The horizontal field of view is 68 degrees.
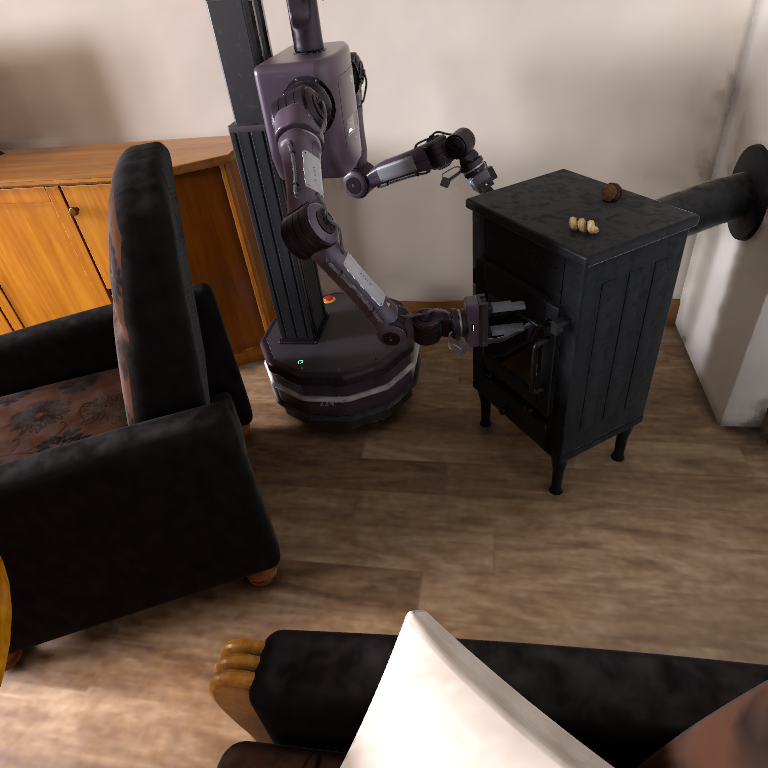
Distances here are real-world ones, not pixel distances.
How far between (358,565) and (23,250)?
5.263 ft

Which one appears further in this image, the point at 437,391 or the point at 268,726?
the point at 437,391

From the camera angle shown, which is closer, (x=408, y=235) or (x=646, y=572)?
(x=646, y=572)

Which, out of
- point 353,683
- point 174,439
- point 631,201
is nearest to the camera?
point 353,683

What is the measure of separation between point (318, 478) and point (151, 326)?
0.824 meters

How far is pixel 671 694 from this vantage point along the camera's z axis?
643mm

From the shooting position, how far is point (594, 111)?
1743mm

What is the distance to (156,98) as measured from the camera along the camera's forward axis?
1.929m

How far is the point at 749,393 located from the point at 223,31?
65.88 inches

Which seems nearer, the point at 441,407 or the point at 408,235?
the point at 441,407

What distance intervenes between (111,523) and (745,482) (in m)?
1.581

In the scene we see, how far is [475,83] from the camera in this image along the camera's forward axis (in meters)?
1.747

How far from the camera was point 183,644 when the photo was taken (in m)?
1.332

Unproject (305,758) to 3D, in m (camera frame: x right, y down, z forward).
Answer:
(-0.103, 0.491, 0.740)

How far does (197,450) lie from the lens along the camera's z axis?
3.619ft

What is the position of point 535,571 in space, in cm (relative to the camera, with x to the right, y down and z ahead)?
(37.2, 46.1, 138.8)

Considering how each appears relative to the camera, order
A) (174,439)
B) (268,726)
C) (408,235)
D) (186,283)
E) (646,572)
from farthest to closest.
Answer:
(408,235) → (646,572) → (186,283) → (174,439) → (268,726)

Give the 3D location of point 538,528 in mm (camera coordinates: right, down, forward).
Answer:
(406, 380, 1485)

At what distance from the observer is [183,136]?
6.552ft

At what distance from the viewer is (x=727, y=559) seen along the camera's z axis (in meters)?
1.362

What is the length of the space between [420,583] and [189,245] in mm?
1307

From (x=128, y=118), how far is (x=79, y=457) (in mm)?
1457

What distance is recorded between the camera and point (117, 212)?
36.84 inches
